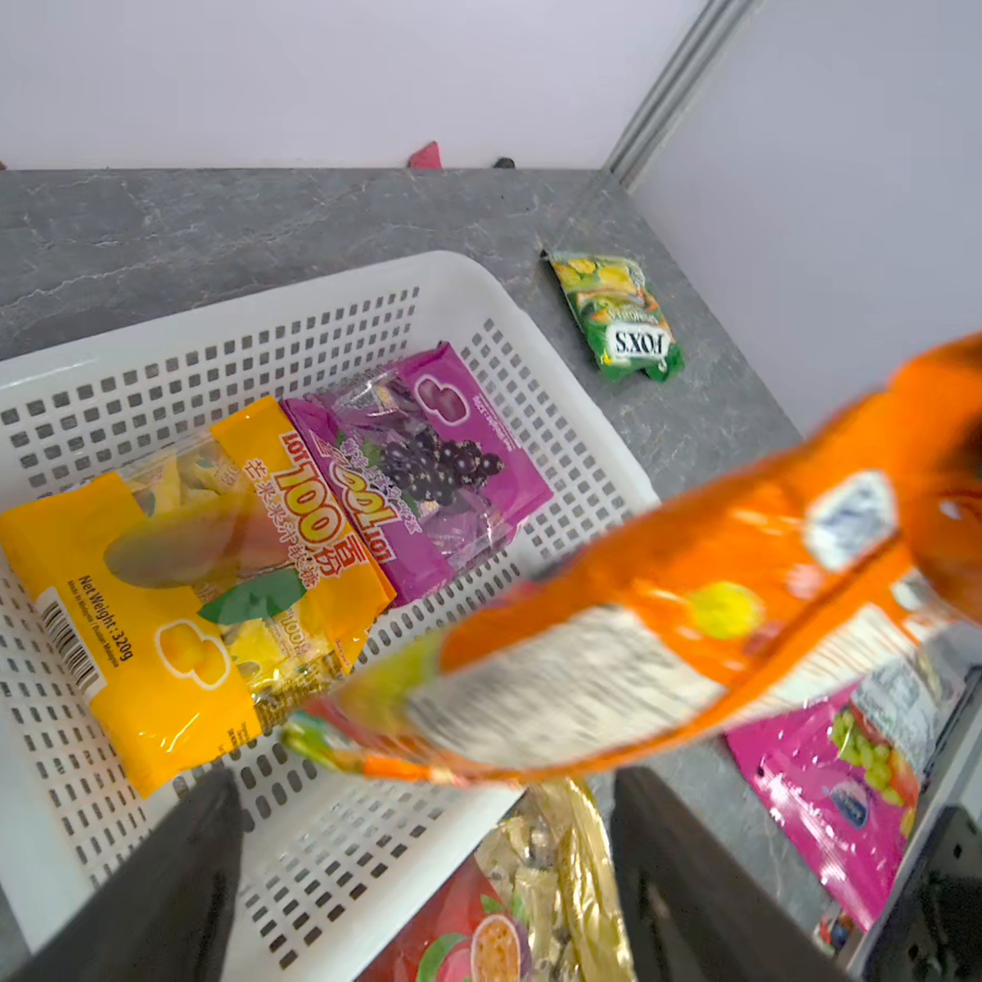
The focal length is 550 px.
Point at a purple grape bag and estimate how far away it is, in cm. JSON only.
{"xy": [432, 475], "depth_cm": 34.5}
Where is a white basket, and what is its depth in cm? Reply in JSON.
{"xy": [1, 434], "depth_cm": 24.4}
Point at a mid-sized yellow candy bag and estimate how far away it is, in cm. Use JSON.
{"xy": [203, 581], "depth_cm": 26.1}
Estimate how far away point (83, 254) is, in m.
0.40
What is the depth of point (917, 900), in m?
0.41
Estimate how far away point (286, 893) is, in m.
0.24
